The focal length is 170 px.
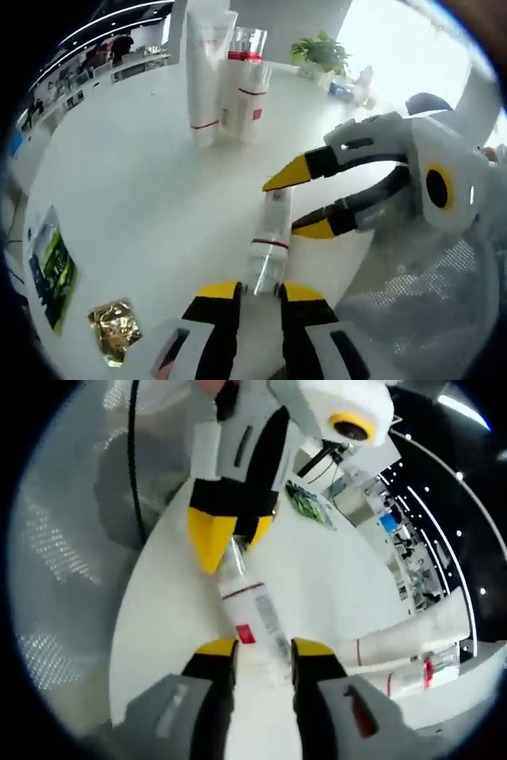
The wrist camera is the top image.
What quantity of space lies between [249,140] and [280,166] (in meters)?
0.059

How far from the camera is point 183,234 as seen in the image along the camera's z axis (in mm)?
145

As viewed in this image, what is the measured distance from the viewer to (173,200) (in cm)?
16.3

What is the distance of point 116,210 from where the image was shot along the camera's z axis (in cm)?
13.8

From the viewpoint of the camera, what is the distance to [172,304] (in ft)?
0.353

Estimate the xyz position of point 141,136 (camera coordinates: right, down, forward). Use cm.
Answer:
(-20.0, -11.5, 21.0)

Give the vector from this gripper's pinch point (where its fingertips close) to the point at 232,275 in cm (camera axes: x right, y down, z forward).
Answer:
(-2.2, 1.0, 1.0)

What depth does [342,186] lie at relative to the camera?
230 mm

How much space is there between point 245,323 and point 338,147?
0.157m

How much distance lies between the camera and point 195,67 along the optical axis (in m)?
0.119

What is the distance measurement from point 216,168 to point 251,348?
195mm

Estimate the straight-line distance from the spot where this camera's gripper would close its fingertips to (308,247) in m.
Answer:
0.066

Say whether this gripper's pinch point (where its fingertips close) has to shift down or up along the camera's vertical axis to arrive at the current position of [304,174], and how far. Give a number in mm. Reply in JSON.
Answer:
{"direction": "up", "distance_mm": 75}

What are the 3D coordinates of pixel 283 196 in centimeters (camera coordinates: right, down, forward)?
(2.1, -0.9, 15.4)

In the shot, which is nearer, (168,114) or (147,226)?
(147,226)

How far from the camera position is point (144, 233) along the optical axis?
13.4 centimetres

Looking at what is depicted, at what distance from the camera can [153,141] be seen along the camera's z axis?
20.8 centimetres

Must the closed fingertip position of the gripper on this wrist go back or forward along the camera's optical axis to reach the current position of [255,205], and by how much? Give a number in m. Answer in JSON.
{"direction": "forward", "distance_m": 0.055}

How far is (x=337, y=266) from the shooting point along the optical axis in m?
0.157

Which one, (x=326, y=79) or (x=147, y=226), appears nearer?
(x=147, y=226)

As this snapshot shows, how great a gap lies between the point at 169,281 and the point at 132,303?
1.80 inches

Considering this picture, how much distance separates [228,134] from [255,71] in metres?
0.112

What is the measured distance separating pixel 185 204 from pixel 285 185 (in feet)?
0.339

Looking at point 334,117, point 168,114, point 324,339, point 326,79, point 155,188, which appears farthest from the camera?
point 326,79

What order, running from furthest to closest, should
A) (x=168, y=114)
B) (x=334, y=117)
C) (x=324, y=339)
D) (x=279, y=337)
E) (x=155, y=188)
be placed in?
(x=334, y=117), (x=168, y=114), (x=155, y=188), (x=279, y=337), (x=324, y=339)

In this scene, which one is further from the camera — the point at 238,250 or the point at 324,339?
the point at 238,250

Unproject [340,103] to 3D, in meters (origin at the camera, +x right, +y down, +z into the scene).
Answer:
(0.333, -0.429, 0.554)
